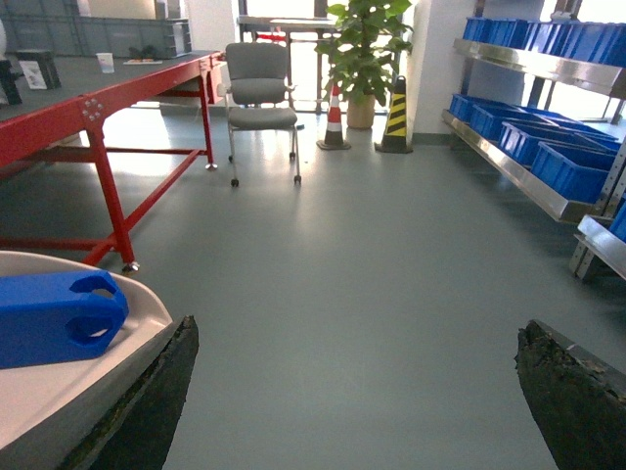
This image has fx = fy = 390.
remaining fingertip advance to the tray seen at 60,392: 8.2 centimeters
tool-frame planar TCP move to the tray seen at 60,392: 17.2 centimeters left; 13.0 centimeters down
